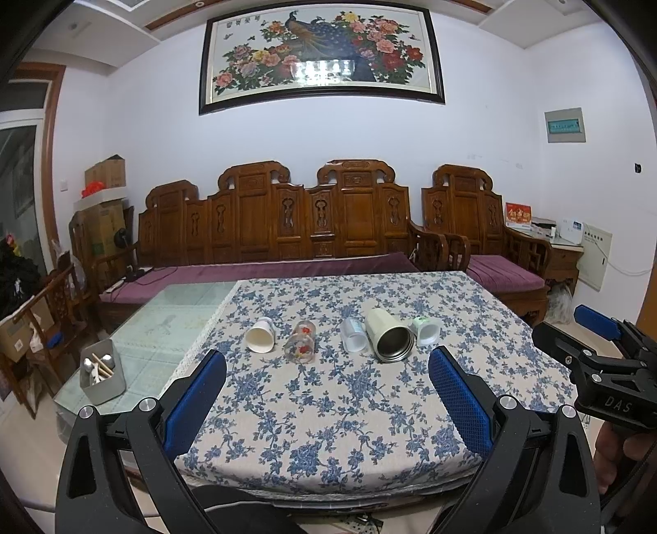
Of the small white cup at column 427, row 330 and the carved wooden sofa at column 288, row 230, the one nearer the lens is the small white cup.
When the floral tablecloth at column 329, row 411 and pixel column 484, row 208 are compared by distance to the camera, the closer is the floral tablecloth at column 329, row 411.
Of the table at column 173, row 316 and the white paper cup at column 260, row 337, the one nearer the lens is the white paper cup.
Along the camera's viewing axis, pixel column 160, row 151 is 1502 millimeters out.
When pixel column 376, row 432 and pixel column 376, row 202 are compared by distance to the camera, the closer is pixel column 376, row 432.
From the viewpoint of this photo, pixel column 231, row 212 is 1630 millimeters away.
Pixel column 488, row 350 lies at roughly 529 millimeters from the camera.
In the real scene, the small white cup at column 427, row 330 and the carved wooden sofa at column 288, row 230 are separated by 1265 millimeters, point to point.
